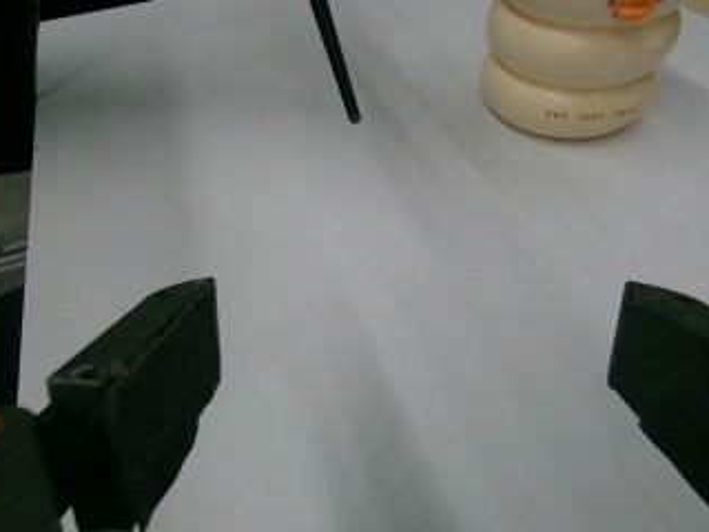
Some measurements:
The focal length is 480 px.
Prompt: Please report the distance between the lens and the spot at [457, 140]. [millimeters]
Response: 293

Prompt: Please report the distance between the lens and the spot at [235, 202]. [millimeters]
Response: 274

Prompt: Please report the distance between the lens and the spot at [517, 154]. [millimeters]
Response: 280

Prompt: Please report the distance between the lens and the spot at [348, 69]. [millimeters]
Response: 359

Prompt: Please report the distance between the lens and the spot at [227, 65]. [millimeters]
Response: 380

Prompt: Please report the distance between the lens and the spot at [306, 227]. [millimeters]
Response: 256

